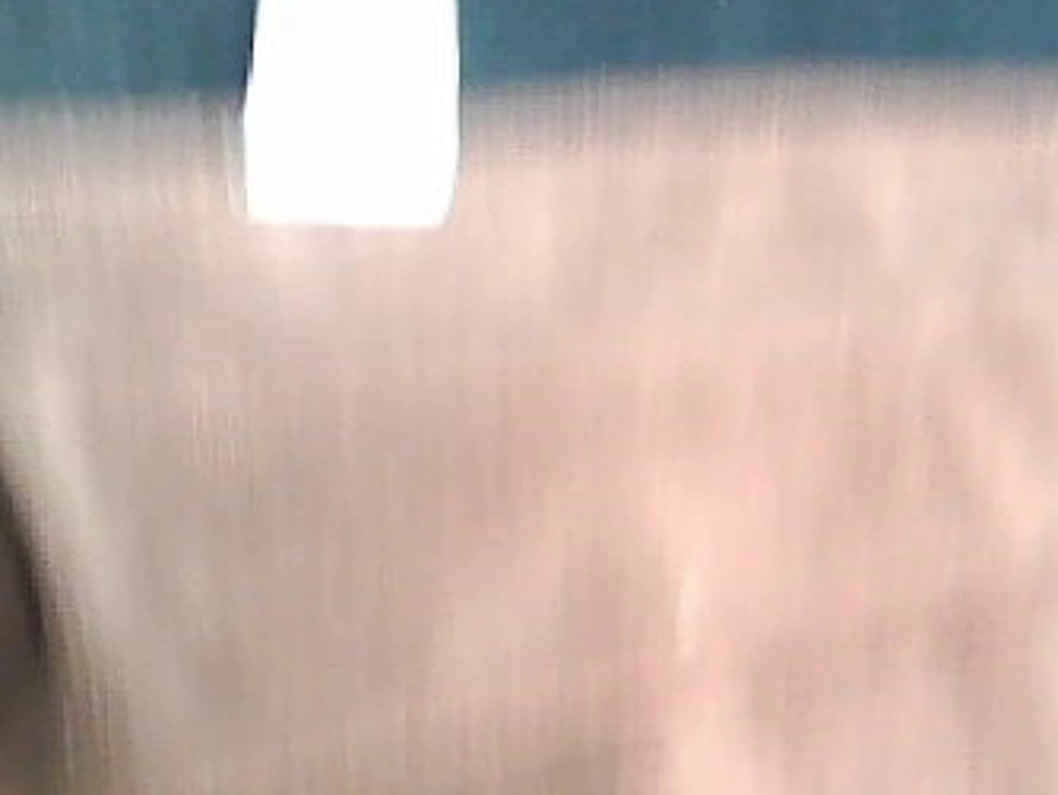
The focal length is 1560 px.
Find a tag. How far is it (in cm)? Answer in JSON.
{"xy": [353, 121], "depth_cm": 20.9}
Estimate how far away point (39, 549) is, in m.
0.17
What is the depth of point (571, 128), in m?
0.23
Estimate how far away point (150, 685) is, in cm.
17.4
